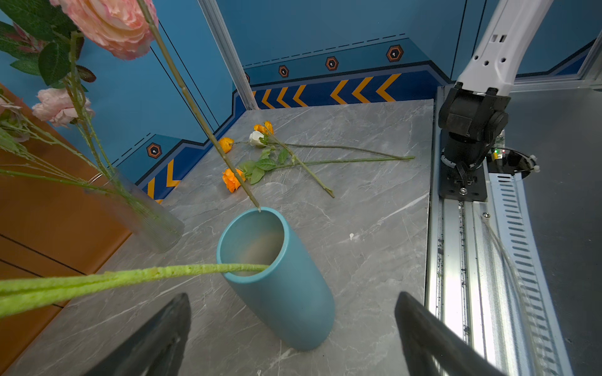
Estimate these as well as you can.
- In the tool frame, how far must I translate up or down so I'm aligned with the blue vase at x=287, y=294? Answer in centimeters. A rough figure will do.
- 8 cm down.
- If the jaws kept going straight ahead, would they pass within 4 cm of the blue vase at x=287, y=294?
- Nope.
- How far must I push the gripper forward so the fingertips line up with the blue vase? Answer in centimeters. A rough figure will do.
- About 7 cm.
